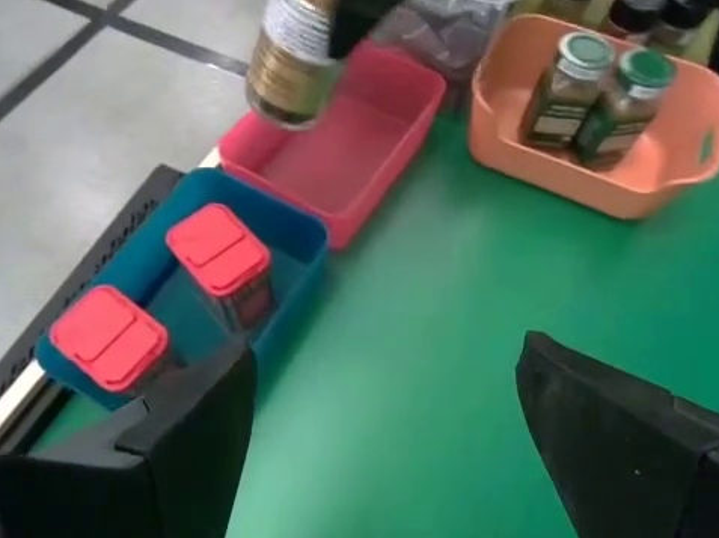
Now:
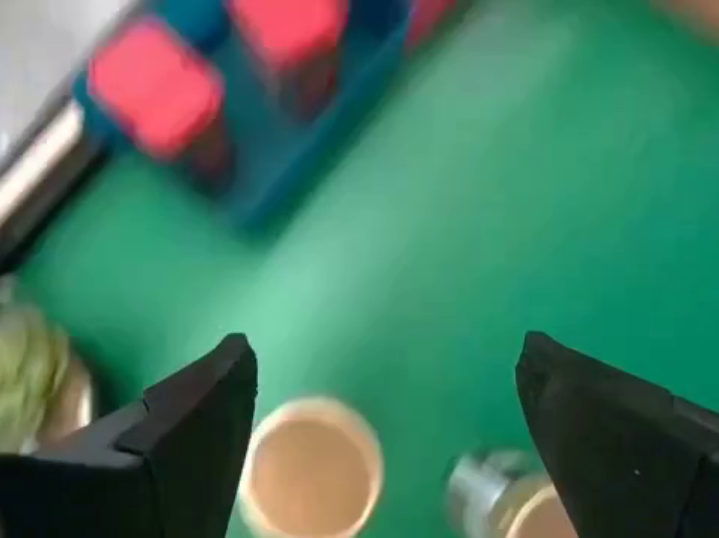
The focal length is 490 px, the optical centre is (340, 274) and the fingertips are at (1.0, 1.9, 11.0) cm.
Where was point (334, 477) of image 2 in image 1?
out of view
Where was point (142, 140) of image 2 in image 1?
[97, 383]
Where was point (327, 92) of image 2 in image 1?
[268, 307]
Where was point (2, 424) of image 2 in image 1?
out of view
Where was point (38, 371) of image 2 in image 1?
out of view
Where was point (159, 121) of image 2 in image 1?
[111, 365]
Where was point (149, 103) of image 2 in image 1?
[103, 349]
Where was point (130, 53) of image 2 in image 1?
[83, 311]
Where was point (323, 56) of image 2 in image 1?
[256, 283]
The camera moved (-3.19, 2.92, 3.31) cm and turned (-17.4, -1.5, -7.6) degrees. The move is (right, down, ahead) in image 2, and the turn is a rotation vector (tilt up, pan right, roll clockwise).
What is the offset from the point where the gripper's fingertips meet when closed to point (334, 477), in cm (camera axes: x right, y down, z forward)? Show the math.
In image 1: out of view, so can't triangulate
Depth: about 20.8 cm
Right of the camera = (x - centre x) * depth / focal length = (334 - 340) * 20.8 / 490 = -0.3 cm
Down from the camera = (y - centre y) * depth / focal length = (477 - 274) * 20.8 / 490 = 8.6 cm
Offset = (right, down, depth) - fingertips = (-0.3, 8.6, 20.8) - (1.0, 1.9, 11.0) = (-1.3, 6.7, 9.8) cm
Would the fingertips close on that exact spot? no
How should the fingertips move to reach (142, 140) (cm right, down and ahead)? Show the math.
In image 1: (97, 383)
Lens distortion: small
Corrected for the turn = (97, 383) rotated by (17.4, 1.5, 7.6) degrees = (113, 201)
Shift in y = 201 - 140 = 61 px
Pixels from centre = 201 - 274 = -73 px
Depth = (focal length * move down - pixels from centre * move ahead) / shift = (490 * 2.92 - (-73) * 3.31) / 61 = (1430.8 - (-241.63)) / 61 = 1672.43 / 61 = 27.4 cm
Right of the camera = (x - centre x) * depth / focal length = (142 - 340) * 27.4 / 490 = -11.1 cm
Down from the camera = (y - centre y) * depth / focal length = (140 - 274) * 27.4 / 490 = -7.5 cm
Offset = (right, down, depth) - fingertips = (-11.1, -7.5, 27.4) - (1.0, 1.9, 11.0) = (-12.1, -9.4, 16.4) cm
Would the fingertips close on that exact spot? no
